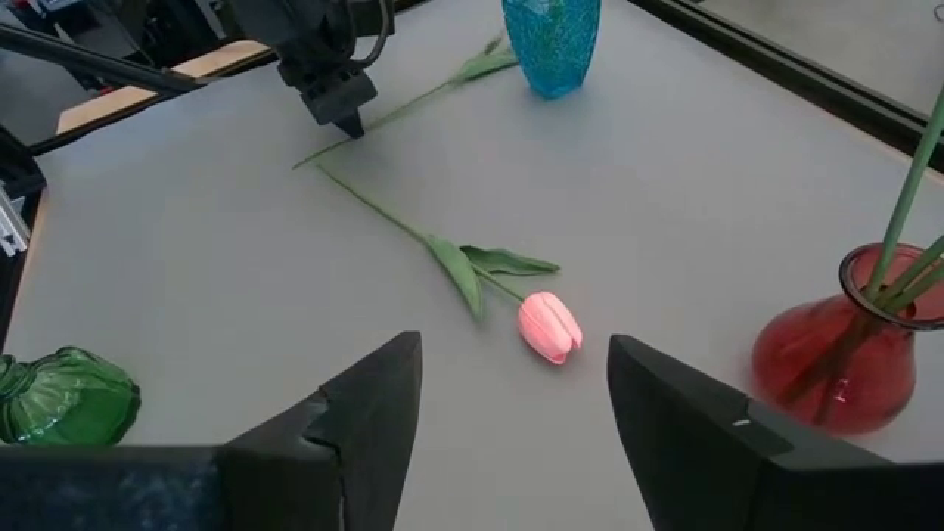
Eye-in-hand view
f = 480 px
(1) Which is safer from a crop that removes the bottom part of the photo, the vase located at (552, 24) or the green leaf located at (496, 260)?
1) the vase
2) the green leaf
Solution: 1)
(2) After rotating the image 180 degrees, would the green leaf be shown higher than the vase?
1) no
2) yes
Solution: 2)
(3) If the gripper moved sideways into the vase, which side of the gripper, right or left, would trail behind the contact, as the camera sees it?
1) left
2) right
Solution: 1)
